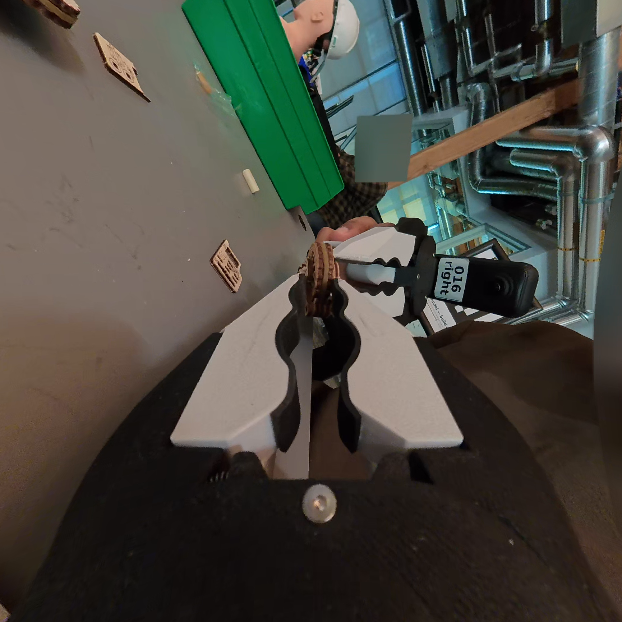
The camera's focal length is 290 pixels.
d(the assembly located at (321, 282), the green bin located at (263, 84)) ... 37.8 cm.
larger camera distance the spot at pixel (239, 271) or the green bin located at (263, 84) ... The green bin located at (263, 84).
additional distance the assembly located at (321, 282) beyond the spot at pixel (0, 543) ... 7.3 cm.
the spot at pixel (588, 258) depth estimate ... 225.5 cm.
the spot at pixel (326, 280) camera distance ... 14.2 cm.
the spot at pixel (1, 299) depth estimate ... 8.5 cm.
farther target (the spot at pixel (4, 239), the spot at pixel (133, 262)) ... The spot at pixel (133, 262).
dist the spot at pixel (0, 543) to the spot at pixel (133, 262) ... 9.9 cm.
